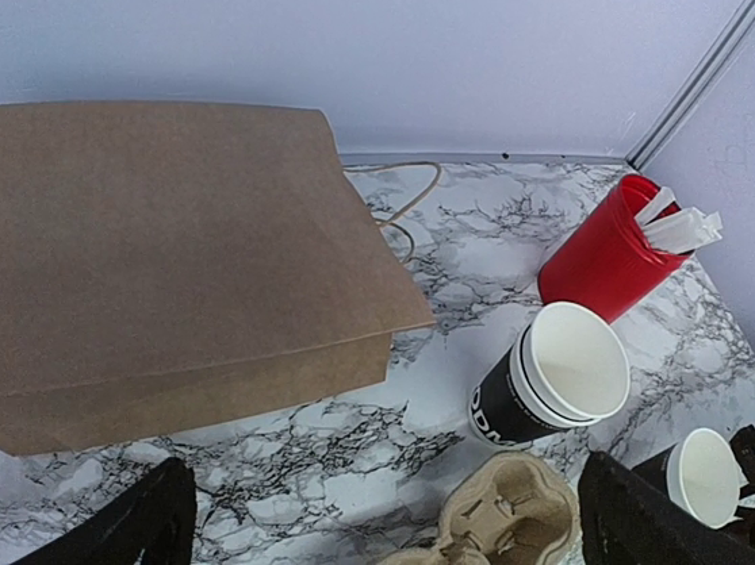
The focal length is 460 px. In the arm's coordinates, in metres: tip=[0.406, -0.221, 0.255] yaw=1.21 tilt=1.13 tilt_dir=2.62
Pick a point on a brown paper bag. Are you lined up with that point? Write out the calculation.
Brown paper bag: pixel (164, 268)
Where the gripper would land if lowered straight down: (283, 531)
Offset right in the image ≈ -0.097 m
Offset up in the image ≈ 0.135 m
Image right, in the arm's axes = (cos(yaw), sin(yaw)) = (cos(1.21), sin(1.21)) = (0.353, 0.936)
Image up, in the arm's axes = (-sin(yaw), cos(yaw)) = (-0.936, 0.353)
Move = offset right × image right + offset up × image up = -0.097 × (0.353, 0.936) + 0.135 × (-0.936, 0.353) = (-0.161, -0.043) m
Goal = tip + move = (0.406, -0.221) + (-0.161, -0.043) = (0.245, -0.264) m
Length of the move = √((-0.161)² + (-0.043)²) = 0.167 m
Lined up (within 0.02 m)? 0.167 ≥ 0.02, so no
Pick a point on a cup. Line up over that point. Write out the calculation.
Cup: pixel (696, 471)
Where the gripper would land if lowered straight down: (283, 531)
Offset right in the image ≈ 0.324 m
Offset up in the image ≈ 0.016 m
Image right, in the arm's axes = (cos(yaw), sin(yaw)) = (cos(1.21), sin(1.21)) = (0.353, 0.936)
Image up, in the arm's axes = (-sin(yaw), cos(yaw)) = (-0.936, 0.353)
Move = offset right × image right + offset up × image up = 0.324 × (0.353, 0.936) + 0.016 × (-0.936, 0.353) = (0.099, 0.309) m
Goal = tip + move = (0.406, -0.221) + (0.099, 0.309) = (0.505, 0.088) m
Length of the move = √(0.099² + 0.309²) = 0.324 m
Already lined up (within 0.02 m)? 0.324 ≥ 0.02, so no
